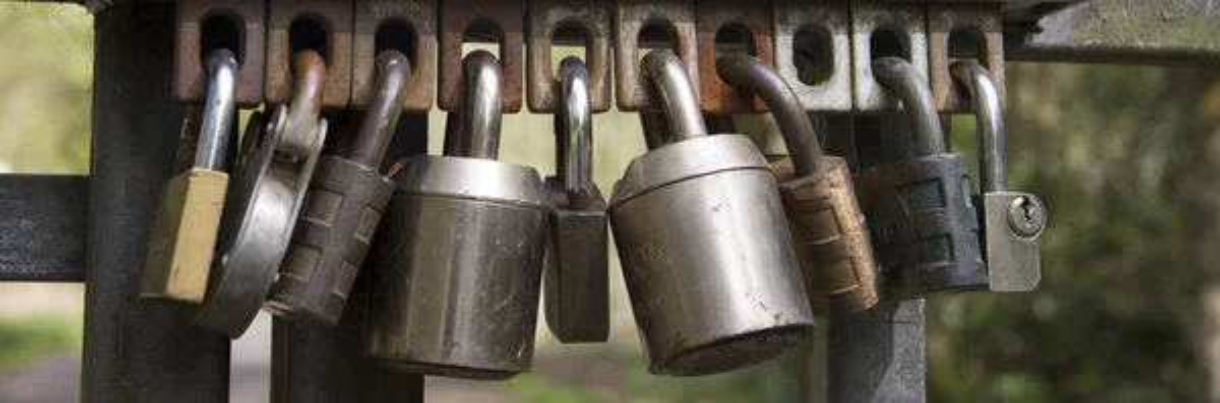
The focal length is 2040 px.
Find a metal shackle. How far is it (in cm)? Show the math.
Pixel: (576, 129)
Edges: (574, 58), (576, 200)
Apparent size = √((576 - 574)² + (200 - 58)²) = 142 px
True size ≈ 5.0 cm
Depth = focal length × true size / apparent size = 2040 × 5.0 / 142 = 71.8 cm
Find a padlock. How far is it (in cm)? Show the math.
Pixel: (704, 243)
Edges: (659, 51), (733, 365)
Apparent size = √((733 - 659)² + (365 - 51)²) = 323 px
True size ≈ 11.0 cm
Depth = focal length × true size / apparent size = 2040 × 11.0 / 323 = 69.5 cm
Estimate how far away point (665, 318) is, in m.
0.69
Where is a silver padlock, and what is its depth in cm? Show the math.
Pixel: (462, 255)
Edges: (442, 373), (491, 55)
Apparent size = √((491 - 442)² + (373 - 55)²) = 322 px
True size ≈ 10.9 cm
Depth = focal length × true size / apparent size = 2040 × 10.9 / 322 = 69.1 cm
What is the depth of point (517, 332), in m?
0.70
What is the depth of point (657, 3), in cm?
75.3
